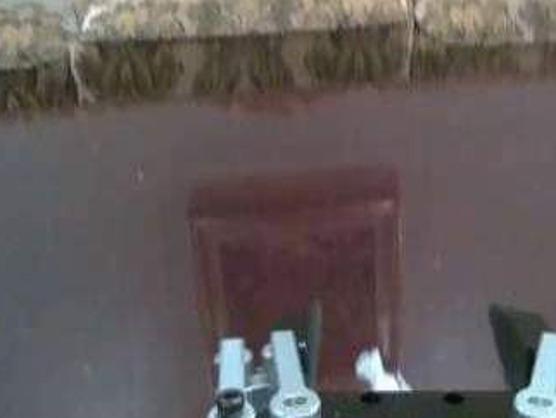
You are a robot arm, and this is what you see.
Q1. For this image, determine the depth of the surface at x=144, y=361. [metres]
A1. about 0.341 m

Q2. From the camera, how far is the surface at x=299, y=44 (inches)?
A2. about 35.3 in

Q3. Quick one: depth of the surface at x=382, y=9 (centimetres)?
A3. about 90.6 cm

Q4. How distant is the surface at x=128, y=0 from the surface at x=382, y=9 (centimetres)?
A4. about 43.1 cm

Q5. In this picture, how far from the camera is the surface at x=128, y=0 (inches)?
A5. about 38.8 in

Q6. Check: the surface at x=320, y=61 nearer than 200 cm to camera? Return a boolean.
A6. true

